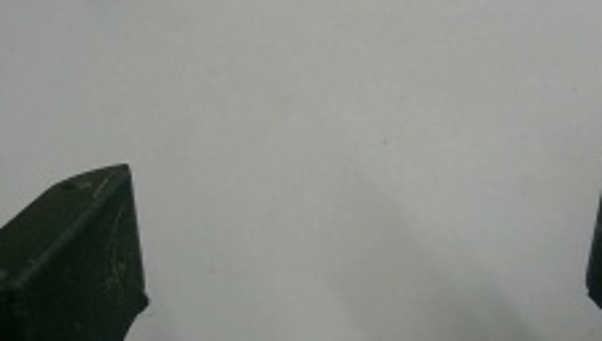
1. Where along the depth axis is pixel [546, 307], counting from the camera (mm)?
131 millimeters
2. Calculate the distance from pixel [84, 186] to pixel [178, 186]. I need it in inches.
3.4 inches
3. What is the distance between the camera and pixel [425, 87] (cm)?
17.8 centimeters
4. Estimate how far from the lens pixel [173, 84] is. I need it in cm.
21.1 centimeters
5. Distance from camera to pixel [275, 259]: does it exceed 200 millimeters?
no
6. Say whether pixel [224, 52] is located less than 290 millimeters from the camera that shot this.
yes
